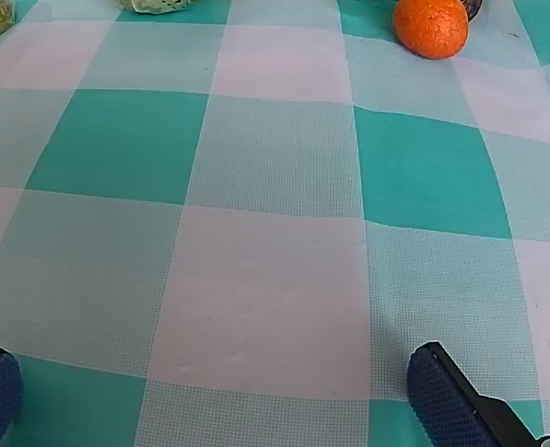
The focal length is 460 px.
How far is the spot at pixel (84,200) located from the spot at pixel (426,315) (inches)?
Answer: approx. 4.4in
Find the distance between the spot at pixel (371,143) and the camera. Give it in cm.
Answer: approx. 17.0cm
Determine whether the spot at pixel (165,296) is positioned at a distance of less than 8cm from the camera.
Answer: nope
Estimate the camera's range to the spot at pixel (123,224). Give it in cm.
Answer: approx. 13.9cm
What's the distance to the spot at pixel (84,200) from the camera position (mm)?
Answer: approx. 143mm
